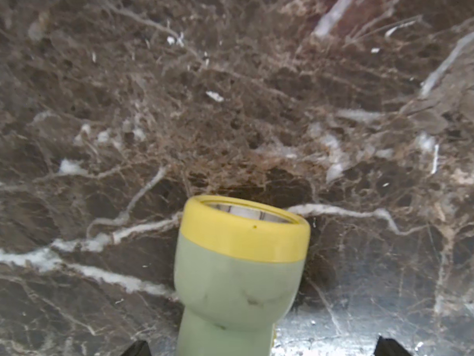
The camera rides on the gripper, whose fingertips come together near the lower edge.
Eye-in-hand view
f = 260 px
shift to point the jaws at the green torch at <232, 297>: Left 0.9 cm and up 3.0 cm.
